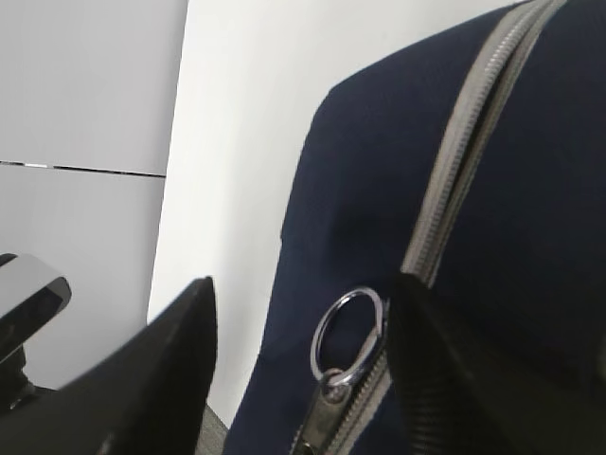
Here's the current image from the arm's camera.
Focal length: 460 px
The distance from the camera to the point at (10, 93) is 64.4 centimeters.
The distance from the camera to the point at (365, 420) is 12.0 centimeters.
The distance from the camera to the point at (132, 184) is 78.4 centimeters.
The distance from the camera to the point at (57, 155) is 70.2 centimeters.
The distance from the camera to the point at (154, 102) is 77.1 centimeters.
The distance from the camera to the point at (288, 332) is 15.5 centimeters.
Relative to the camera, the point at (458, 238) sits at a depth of 10.8 centimeters.
